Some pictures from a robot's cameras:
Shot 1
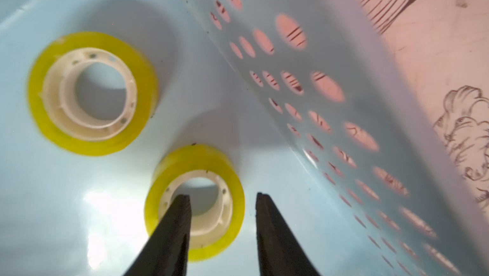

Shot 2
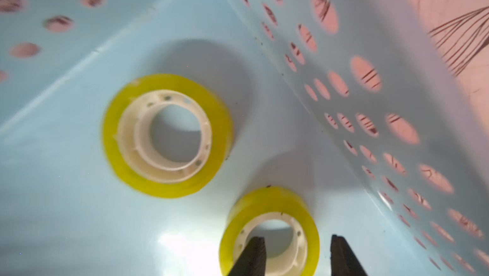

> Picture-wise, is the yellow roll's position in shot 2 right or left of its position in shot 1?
right
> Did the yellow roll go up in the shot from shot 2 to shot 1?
yes
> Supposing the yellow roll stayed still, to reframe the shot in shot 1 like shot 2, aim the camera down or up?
up
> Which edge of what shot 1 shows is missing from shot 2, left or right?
right
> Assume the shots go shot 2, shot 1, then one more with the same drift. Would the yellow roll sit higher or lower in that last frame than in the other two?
higher
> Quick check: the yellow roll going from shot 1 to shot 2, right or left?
right
